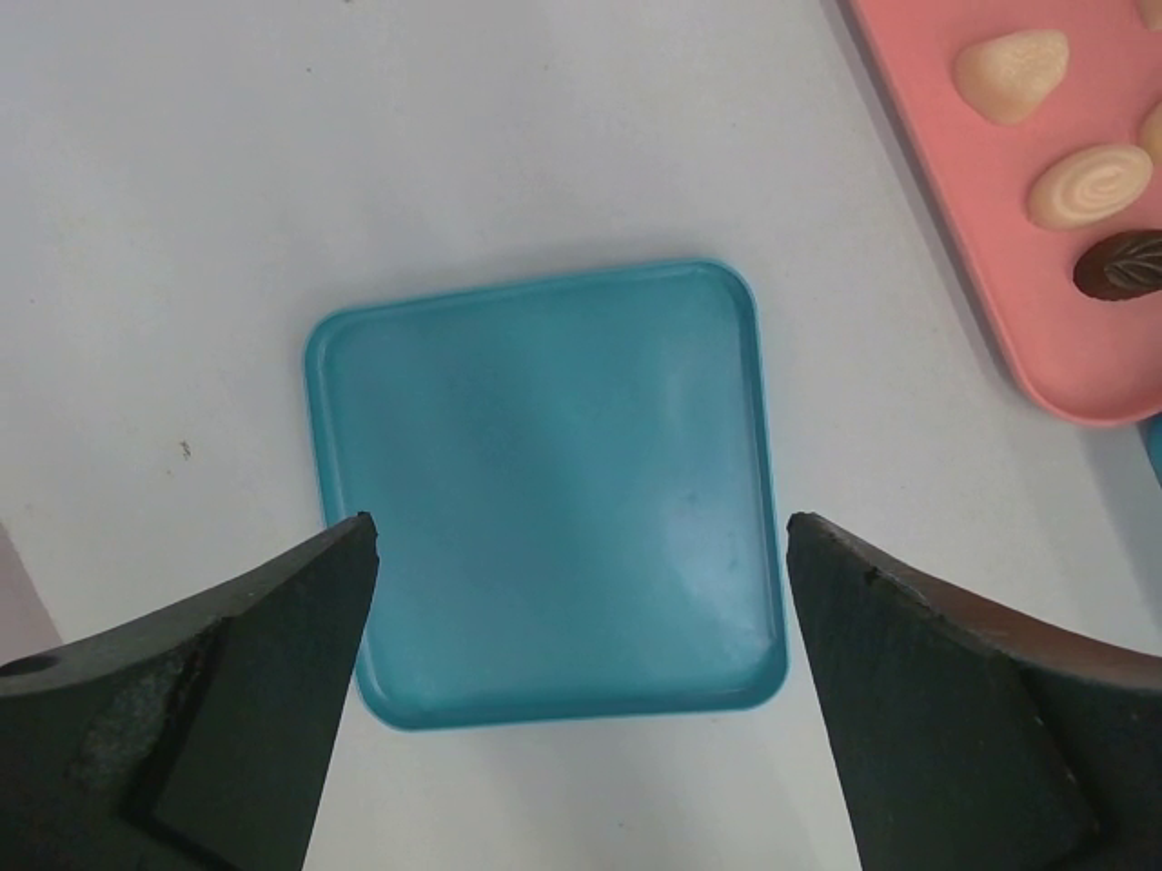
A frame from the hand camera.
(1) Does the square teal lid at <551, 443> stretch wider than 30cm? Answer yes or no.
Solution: no
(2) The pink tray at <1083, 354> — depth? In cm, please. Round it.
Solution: 27cm
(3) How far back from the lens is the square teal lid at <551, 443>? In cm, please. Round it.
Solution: 30cm
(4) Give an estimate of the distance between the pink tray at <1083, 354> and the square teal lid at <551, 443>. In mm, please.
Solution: 211mm
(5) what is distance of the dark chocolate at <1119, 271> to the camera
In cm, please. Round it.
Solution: 26cm
